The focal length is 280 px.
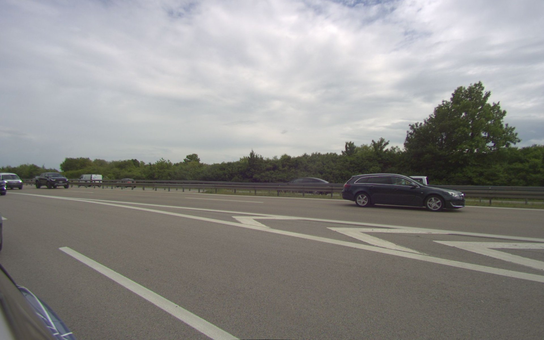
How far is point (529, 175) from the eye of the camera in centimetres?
2723

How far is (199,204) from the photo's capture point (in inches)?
561

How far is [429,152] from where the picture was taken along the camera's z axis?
33.8 m

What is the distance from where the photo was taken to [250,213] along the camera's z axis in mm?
10401

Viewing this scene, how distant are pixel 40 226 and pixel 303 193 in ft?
33.6

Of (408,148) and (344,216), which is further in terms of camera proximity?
(408,148)

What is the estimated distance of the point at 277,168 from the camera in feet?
147

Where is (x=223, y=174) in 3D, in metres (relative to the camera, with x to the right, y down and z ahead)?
(-7.38, 0.86, 47.63)

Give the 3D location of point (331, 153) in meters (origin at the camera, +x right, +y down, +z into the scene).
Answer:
(9.42, -2.17, 41.91)

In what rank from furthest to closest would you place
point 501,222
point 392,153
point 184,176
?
point 184,176 → point 392,153 → point 501,222

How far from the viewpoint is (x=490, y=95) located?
31.2 m

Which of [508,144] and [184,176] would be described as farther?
[184,176]

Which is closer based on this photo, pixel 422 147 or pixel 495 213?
pixel 495 213

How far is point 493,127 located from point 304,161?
22.7 metres

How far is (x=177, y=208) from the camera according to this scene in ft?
40.5

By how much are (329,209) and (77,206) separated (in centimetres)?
1204

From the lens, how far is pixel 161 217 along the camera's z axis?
9713 mm

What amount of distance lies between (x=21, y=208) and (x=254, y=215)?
1150 cm

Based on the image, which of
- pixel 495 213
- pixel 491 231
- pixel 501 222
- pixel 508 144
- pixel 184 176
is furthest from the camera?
pixel 184 176

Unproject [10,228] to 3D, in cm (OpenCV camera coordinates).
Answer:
(-718, 162, 788)

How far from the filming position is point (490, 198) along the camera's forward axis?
13508 mm

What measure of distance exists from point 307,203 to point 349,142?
3058cm

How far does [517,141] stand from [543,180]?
15.3 ft
